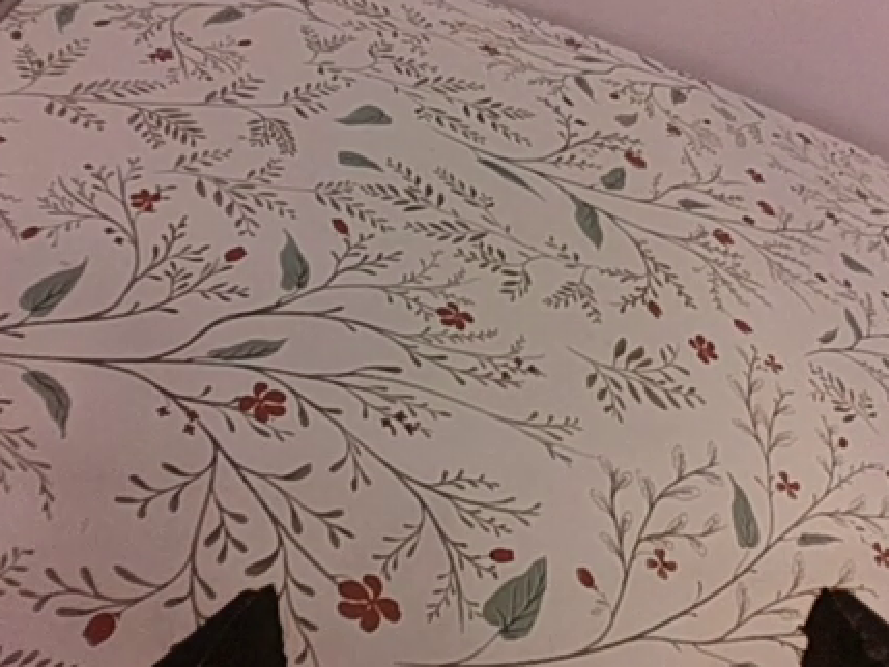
### Give the distance from the end effector fingertips to the floral cloth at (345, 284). Report lengths in m.
0.203

